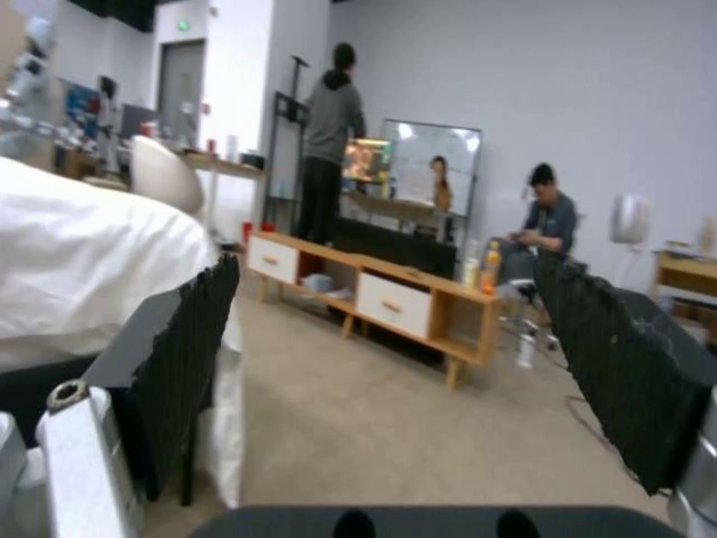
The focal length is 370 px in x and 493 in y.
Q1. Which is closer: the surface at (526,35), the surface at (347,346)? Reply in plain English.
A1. Of the surface at (347,346) and the surface at (526,35), the one nearer the lens is the surface at (347,346).

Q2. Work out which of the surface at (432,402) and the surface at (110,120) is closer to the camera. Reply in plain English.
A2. Checking the surface at (432,402) against the surface at (110,120), the one with less depth is the surface at (432,402).

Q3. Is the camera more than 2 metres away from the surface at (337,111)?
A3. Yes

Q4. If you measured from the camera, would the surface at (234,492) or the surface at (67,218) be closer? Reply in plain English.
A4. Comparing the surface at (234,492) and the surface at (67,218), the smaller distance from the camera belongs to the surface at (67,218).

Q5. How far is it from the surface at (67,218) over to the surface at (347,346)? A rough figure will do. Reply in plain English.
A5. The vector from the surface at (67,218) to the surface at (347,346) has a length of 1.6 metres.

